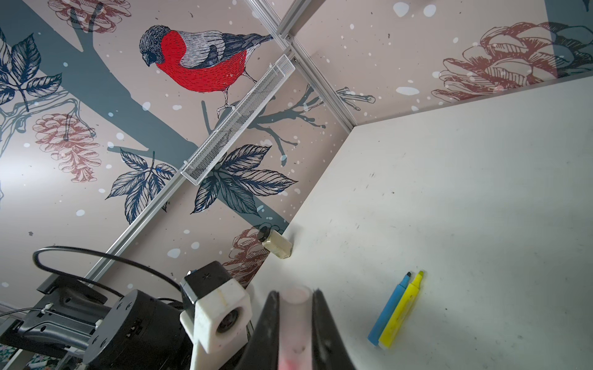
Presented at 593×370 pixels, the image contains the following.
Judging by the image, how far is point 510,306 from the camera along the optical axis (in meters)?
0.25

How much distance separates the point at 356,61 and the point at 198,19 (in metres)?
0.49

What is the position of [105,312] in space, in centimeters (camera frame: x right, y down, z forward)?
(-27.7, 17.8, 30.2)

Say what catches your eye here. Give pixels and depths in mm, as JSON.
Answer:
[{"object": "blue pen", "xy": [390, 307], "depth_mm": 328}]

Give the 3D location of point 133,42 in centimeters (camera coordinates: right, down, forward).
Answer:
(-43.9, -35.3, 56.2)

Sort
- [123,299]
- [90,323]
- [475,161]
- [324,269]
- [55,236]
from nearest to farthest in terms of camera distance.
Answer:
[123,299]
[90,323]
[475,161]
[324,269]
[55,236]

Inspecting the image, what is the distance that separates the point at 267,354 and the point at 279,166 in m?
0.72

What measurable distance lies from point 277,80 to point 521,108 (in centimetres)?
58.5

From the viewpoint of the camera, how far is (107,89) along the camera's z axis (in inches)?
21.52

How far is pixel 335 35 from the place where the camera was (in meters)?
0.63

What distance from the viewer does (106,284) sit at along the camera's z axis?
22.47 inches

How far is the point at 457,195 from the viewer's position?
37.1 cm

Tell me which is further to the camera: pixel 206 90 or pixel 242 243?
pixel 242 243

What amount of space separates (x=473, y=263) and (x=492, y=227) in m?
0.06

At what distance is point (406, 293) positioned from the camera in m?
0.32

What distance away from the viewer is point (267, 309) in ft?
0.26

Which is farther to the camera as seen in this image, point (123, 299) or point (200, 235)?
point (200, 235)

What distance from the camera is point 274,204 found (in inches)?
30.52
